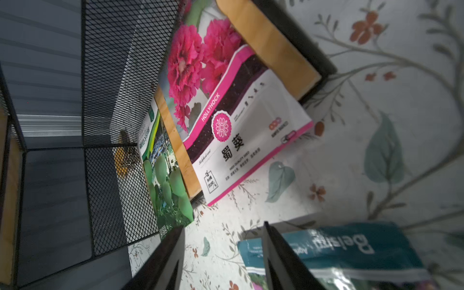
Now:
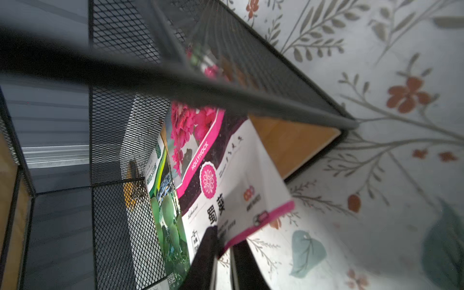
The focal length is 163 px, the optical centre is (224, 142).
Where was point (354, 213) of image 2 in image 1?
[319, 137]
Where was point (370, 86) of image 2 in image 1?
[339, 24]
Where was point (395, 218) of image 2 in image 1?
[348, 134]
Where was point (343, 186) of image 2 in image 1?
[312, 116]
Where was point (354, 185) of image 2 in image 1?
[321, 113]
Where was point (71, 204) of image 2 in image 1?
[62, 173]
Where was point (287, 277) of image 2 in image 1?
[263, 204]
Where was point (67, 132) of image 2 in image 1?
[56, 100]
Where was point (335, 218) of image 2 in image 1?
[304, 145]
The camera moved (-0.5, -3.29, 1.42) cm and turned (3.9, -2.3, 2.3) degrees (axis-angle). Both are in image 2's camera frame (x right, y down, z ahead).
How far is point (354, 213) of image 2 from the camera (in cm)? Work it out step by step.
Match in image 1: (319, 137)
Lens distortion: small
Without the rotation = (319, 137) rotated by (-3.9, 2.3, -2.3) degrees = (328, 144)
Shift in y = 144 - 213 = -69 px
Pixels from centre = 144 - 142 = 2 px
Depth = (focal length * move down - pixels from centre * move ahead) / shift = (163 * (-3.29) - 2 * 1.42) / (-69) = (-536.27 - 2.84) / (-69) = -539.11 / (-69) = 7.8 cm
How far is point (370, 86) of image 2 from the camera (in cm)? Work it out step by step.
Match in image 1: (339, 24)
Lens distortion: small, but non-square pixels can throw off triangulation
Depth by eye: about 7.8 cm
